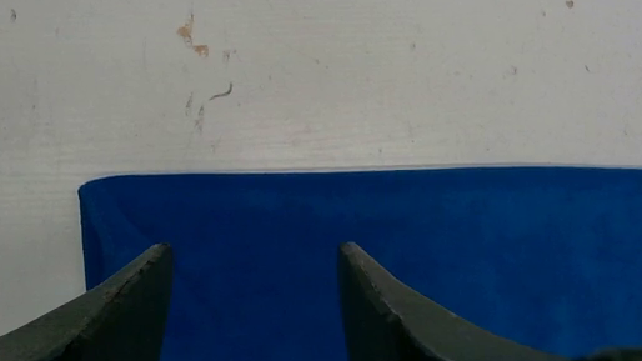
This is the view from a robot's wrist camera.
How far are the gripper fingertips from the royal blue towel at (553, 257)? 25.3 cm
